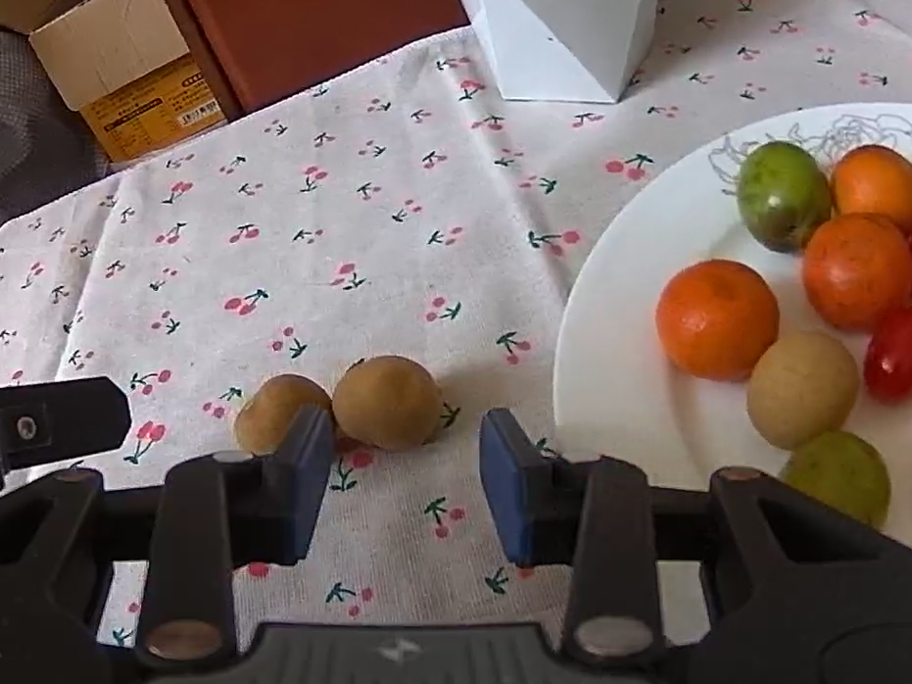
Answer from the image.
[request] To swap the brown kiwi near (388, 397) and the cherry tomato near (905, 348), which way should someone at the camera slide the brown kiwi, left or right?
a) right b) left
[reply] a) right
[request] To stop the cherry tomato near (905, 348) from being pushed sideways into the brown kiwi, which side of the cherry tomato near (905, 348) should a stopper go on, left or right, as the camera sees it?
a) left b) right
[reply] a) left
